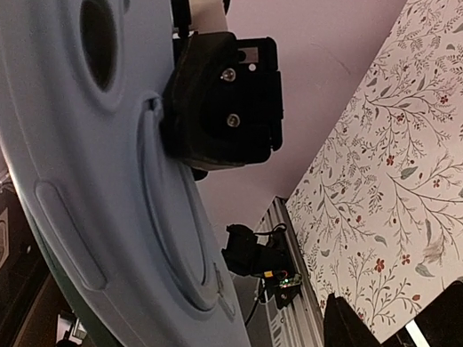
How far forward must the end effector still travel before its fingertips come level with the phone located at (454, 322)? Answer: 7.7 centimeters.
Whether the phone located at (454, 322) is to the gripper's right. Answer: Yes.
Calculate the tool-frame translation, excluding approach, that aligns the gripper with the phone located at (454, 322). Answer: 18.4 centimeters right, 16.1 centimeters down.
